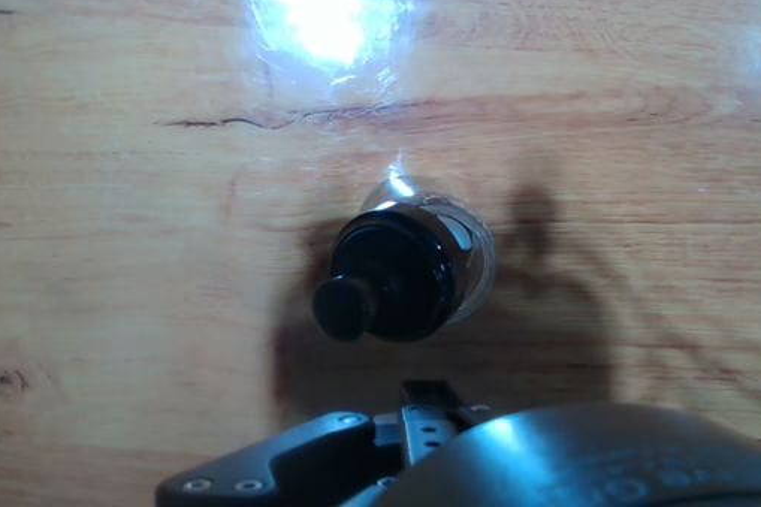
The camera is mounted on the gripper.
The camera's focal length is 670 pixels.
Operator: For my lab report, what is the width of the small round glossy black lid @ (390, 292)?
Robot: 6.2 cm
